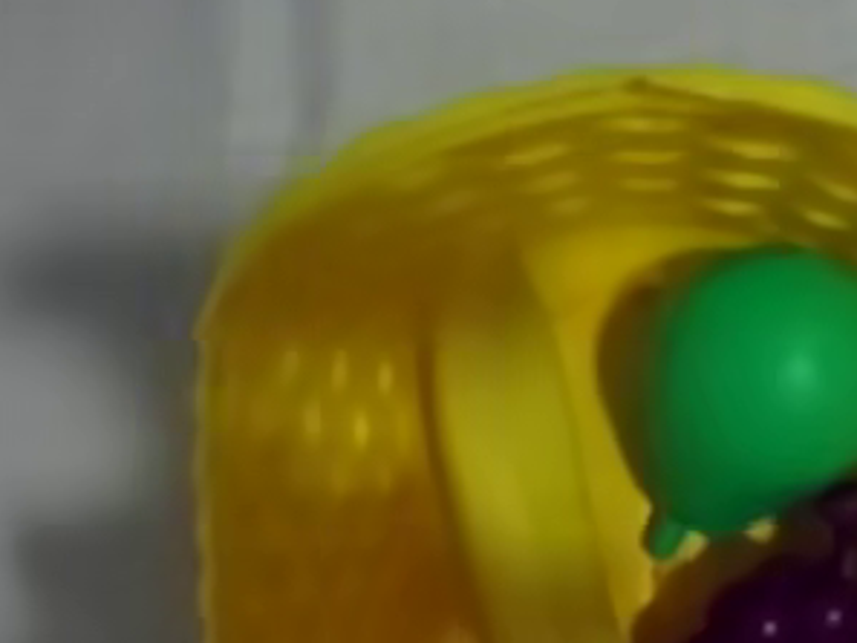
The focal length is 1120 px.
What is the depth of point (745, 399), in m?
0.276
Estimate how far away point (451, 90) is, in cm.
34.9
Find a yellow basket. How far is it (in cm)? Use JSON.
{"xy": [278, 508], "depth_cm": 25.6}
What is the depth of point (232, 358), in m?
0.241
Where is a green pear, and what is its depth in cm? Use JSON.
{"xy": [766, 379], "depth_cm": 27.4}
